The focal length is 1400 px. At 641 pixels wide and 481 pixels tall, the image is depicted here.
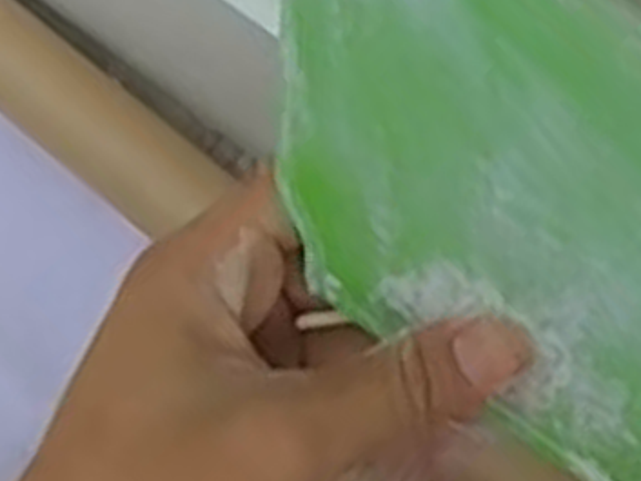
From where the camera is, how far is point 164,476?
29.3 centimetres

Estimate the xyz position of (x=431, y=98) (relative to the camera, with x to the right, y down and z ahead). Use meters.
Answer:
(0.022, -0.029, 0.281)

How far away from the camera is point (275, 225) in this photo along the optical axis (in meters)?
0.333

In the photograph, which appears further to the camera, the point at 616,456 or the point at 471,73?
the point at 616,456

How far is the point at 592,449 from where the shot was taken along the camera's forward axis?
1.057 feet

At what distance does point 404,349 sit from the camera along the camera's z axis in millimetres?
317

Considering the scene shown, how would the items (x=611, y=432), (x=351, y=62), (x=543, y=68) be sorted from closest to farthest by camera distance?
(x=543, y=68)
(x=351, y=62)
(x=611, y=432)

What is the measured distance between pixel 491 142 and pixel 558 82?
2.4 cm

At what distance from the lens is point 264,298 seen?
0.331 metres

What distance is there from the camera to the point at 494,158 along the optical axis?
0.281 m

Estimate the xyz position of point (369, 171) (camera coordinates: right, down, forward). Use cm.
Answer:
(1.1, -1.5, 30.6)

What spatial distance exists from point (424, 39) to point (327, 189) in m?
0.059

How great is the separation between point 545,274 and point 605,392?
0.033 metres

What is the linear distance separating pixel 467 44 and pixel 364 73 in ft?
0.091

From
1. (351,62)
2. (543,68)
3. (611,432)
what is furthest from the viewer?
(611,432)

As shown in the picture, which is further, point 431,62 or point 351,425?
point 351,425

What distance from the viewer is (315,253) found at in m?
0.340

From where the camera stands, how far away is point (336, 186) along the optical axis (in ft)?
1.040

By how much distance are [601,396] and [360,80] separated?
90mm

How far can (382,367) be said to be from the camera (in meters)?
0.313

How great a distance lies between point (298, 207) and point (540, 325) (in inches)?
2.58

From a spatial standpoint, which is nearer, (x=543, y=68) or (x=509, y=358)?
(x=543, y=68)

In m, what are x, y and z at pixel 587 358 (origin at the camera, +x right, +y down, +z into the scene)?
(0.059, 0.026, 0.304)
